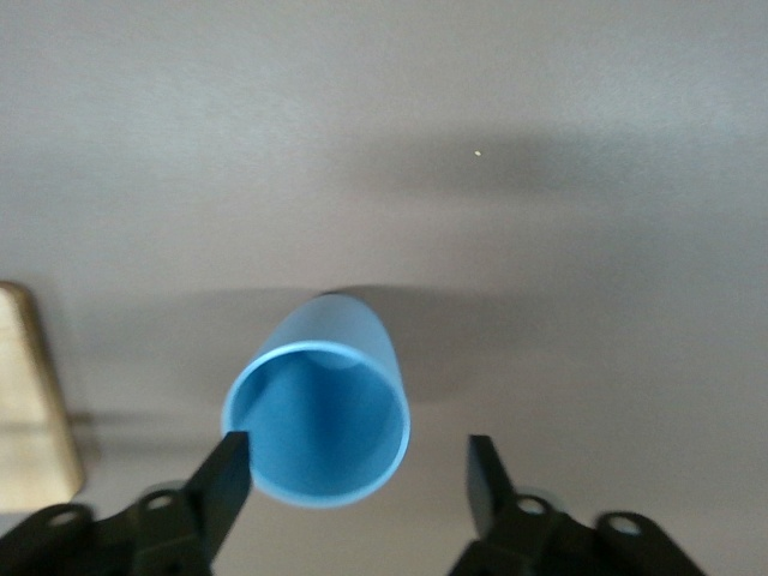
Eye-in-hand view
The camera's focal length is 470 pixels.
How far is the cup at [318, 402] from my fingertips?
approx. 108 mm

